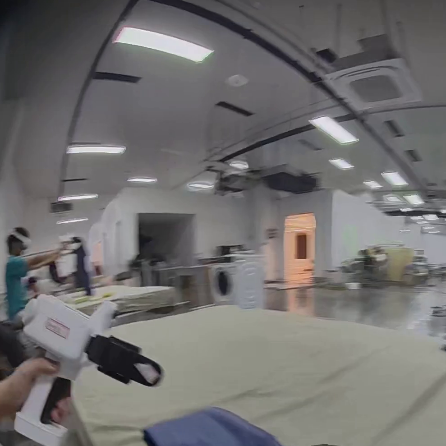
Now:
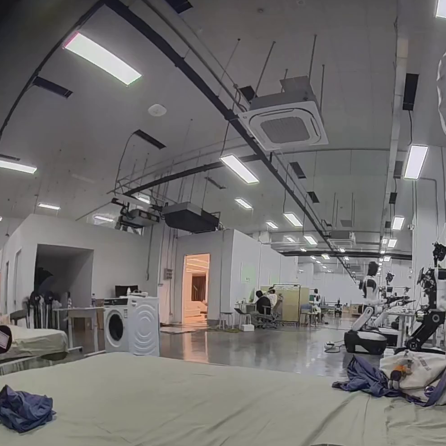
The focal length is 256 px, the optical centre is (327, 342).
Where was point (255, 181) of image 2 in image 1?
[352, 141]
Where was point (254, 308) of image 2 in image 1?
[358, 267]
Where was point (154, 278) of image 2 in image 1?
[257, 237]
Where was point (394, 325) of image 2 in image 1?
out of view
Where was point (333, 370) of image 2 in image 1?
[438, 334]
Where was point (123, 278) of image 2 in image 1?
[227, 238]
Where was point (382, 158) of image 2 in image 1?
out of view
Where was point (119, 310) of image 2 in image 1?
[225, 268]
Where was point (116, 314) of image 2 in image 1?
[222, 271]
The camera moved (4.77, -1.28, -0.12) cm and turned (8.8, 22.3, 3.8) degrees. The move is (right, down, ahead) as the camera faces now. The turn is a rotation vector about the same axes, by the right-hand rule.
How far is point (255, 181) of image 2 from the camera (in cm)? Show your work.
Same point in image 1: (352, 141)
Lens distortion: too large to triangulate
Depth by eye ≈ 469.6 cm
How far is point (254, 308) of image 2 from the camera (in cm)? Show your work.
Same point in image 1: (358, 267)
Lens distortion: small
With the camera's turn undone = (358, 267) rotated by (-8.8, -22.3, -3.8) degrees = (253, 308)
Shift in x = 253 − 254 = -1 px, too small to triangulate
Depth by eye ≈ 714.3 cm
